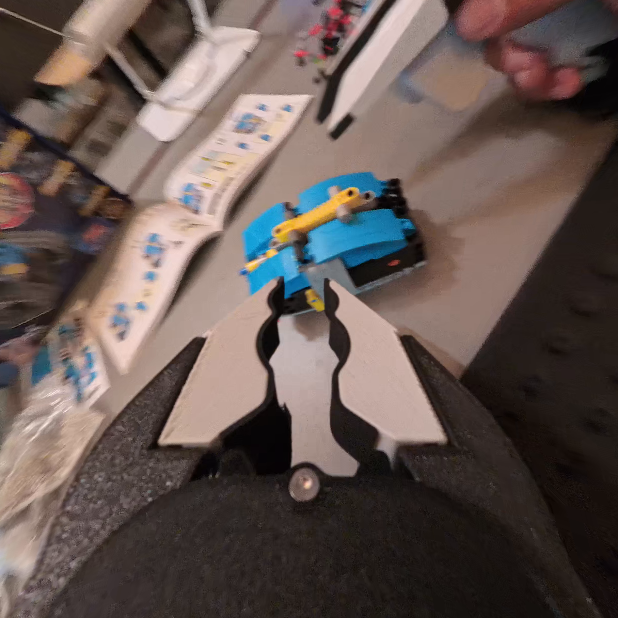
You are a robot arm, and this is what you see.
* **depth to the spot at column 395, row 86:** 0.18 meters
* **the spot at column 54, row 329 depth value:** 0.38 meters
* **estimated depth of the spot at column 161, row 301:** 0.29 meters
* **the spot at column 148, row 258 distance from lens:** 0.31 meters
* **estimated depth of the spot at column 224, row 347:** 0.09 meters
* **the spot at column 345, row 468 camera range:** 0.17 meters
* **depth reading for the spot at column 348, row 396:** 0.07 meters
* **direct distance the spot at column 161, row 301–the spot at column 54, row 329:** 0.23 meters
